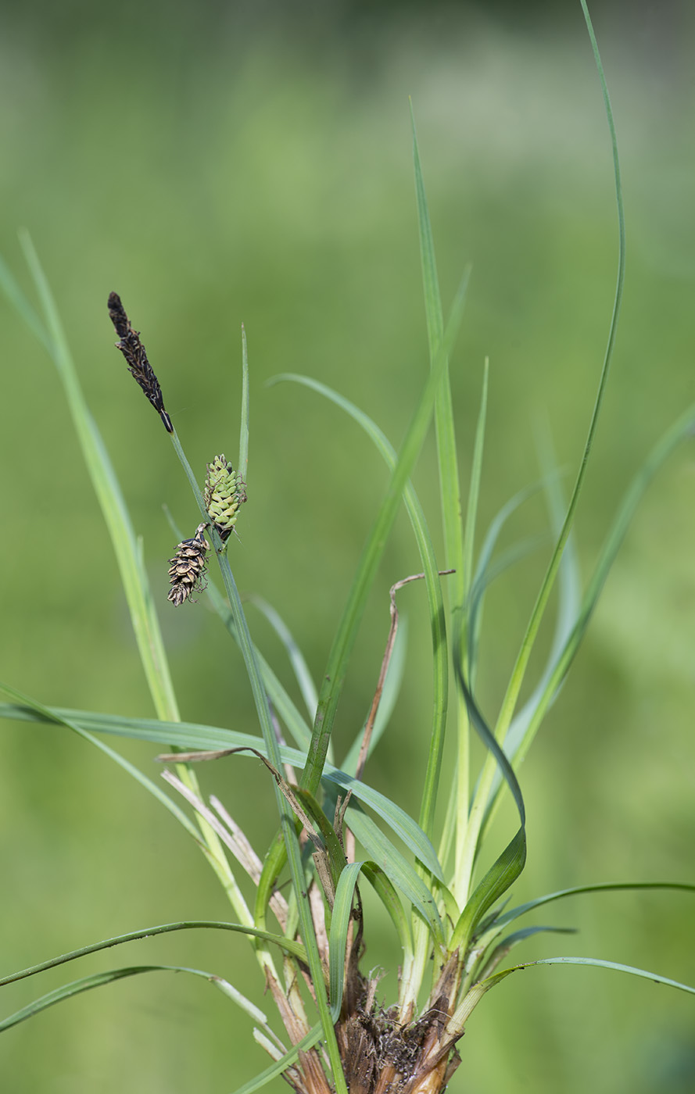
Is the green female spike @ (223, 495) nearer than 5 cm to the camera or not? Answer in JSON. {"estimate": false}
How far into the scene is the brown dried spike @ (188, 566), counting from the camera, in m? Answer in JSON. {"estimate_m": 0.116}
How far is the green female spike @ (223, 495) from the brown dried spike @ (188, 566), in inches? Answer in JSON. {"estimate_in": 0.5}
